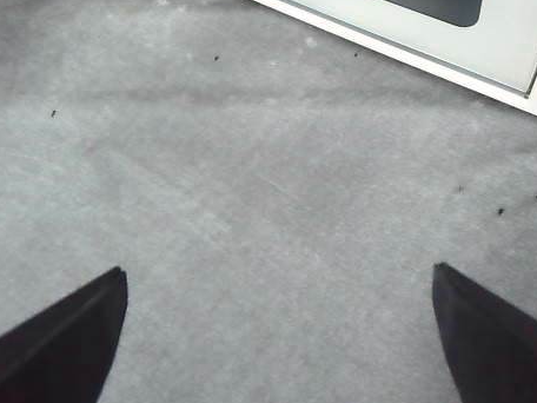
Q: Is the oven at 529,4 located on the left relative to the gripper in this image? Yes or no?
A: no
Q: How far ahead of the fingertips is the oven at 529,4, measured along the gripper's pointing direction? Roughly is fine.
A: 134 mm
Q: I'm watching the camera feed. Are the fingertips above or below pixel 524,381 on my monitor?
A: above
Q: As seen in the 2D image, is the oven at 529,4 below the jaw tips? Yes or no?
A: no
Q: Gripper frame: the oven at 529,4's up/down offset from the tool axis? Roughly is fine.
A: up: 50 mm
